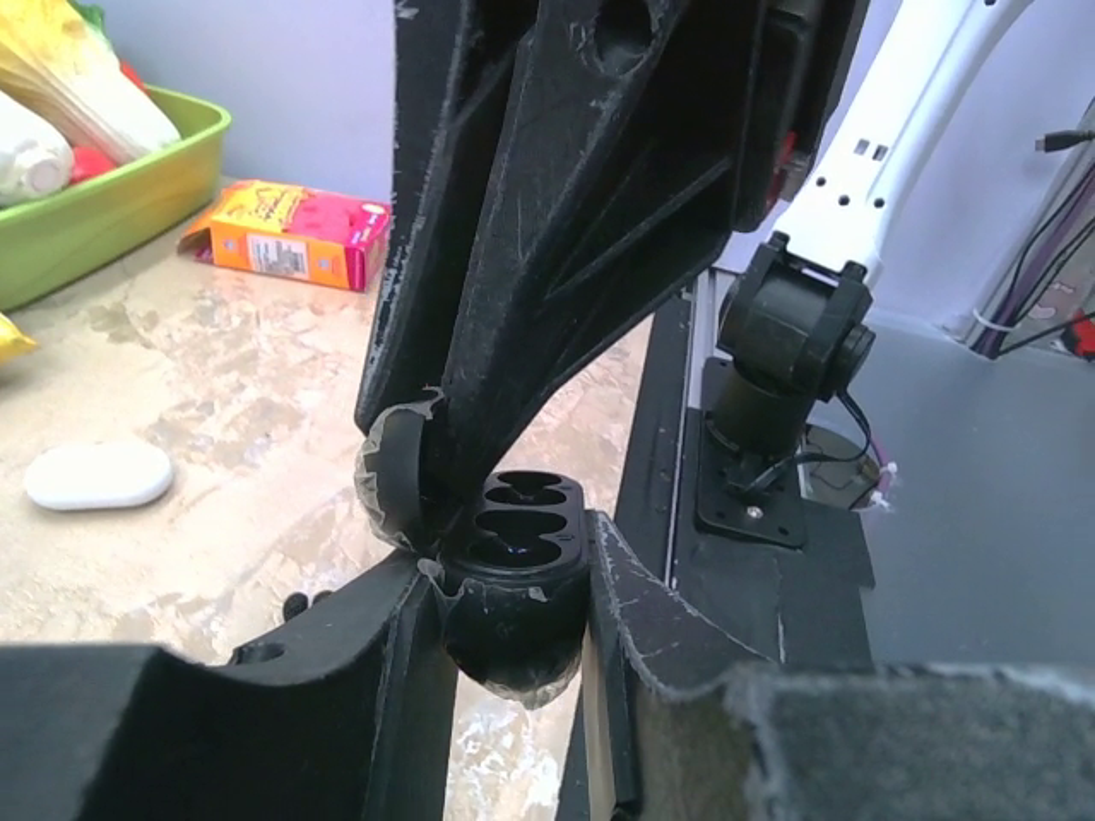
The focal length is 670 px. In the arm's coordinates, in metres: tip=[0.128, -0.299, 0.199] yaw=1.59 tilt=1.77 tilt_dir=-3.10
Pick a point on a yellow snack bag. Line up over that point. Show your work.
Yellow snack bag: pixel (12, 342)
Where the gripper would land: (521, 525)
Offset right in the picture: about -0.301 m
Offset up in the picture: about 0.245 m
Picture right, in the arm's axes = (cos(yaw), sin(yaw)) = (cos(1.59), sin(1.59)) = (-0.019, 1.000)
Picture up, in the arm's axes = (-sin(yaw), cos(yaw)) = (-1.000, -0.019)
Move = offset right * picture right + offset up * picture up = -0.301 * (-0.019, 1.000) + 0.245 * (-1.000, -0.019) = (-0.239, -0.306) m
Target = tip + move = (0.128, -0.299) + (-0.239, -0.306) = (-0.111, -0.605) m
Length of the move = sqrt((-0.239)^2 + (-0.306)^2) = 0.388 m
Already lined up (within 0.02 m)? 0.388 >= 0.02, so no
